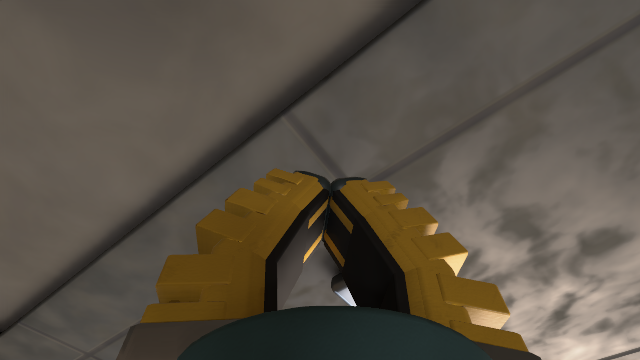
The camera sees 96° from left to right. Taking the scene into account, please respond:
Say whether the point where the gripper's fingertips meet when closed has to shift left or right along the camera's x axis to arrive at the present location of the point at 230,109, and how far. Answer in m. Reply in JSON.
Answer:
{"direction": "left", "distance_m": 0.051}

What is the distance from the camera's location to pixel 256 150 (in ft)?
0.530

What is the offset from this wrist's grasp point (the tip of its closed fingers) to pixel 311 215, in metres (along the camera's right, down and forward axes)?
(-0.005, -0.004, -0.018)

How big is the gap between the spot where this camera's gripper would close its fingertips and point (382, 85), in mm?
74

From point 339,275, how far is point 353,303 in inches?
0.92

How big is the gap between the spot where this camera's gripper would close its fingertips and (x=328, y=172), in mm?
55

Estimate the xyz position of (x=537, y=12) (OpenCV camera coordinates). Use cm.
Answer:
(9.6, -7.4, 12.7)

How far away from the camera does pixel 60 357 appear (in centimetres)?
27.3

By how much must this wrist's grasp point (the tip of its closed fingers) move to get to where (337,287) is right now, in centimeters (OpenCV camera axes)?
(1.0, 5.9, 8.4)

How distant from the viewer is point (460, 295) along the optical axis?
0.070 metres

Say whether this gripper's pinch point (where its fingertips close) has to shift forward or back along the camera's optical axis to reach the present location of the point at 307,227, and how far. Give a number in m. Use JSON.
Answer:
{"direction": "back", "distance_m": 0.019}

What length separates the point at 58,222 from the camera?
0.196 meters

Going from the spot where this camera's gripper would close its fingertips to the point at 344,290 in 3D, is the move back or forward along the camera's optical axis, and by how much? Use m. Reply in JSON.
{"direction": "forward", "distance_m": 0.084}

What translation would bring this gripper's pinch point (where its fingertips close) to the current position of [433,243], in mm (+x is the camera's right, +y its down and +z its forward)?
(31, 3, -32)

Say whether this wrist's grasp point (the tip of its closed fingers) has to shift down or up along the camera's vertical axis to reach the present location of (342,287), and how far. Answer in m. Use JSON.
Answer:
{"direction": "down", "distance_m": 0.059}

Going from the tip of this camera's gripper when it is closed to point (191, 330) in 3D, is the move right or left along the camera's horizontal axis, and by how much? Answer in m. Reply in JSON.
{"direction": "left", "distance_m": 0.026}

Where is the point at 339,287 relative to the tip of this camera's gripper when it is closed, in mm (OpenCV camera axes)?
(11, 59, 84)

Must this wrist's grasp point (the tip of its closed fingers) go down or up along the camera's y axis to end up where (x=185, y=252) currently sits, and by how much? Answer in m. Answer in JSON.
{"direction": "down", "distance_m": 0.035}
